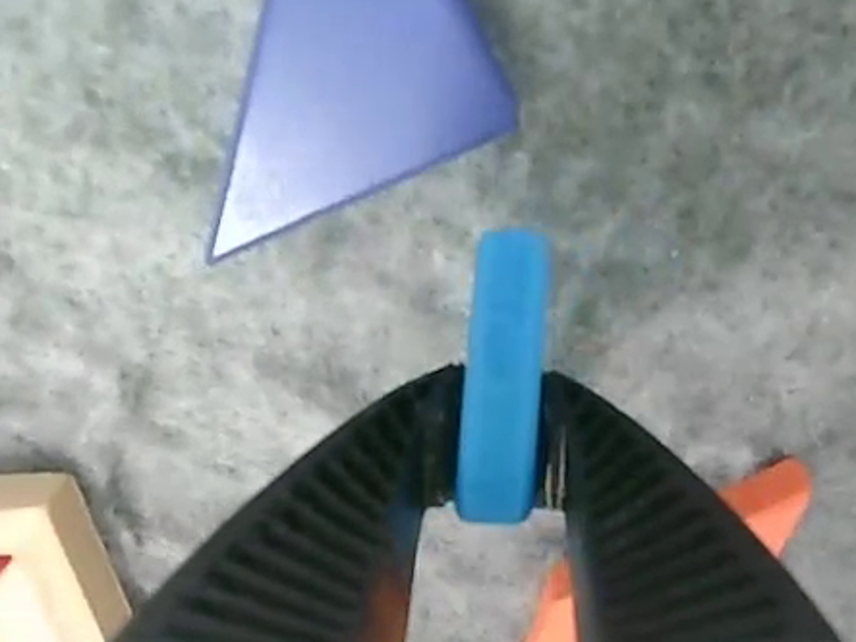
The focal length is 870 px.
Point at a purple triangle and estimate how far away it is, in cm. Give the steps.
Pixel: (375, 84)
Opposite edges: (262, 22), (506, 75)
Size in the image = √((506 - 262)² + (75 - 22)²) = 250 px
Physical size ≈ 3.1 cm
Depth = focal length · physical size / size in the image = 870 · 3.1 / 250 = 10.8 cm
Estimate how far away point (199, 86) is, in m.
0.120
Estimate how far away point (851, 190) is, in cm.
12.5
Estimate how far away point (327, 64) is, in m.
0.110
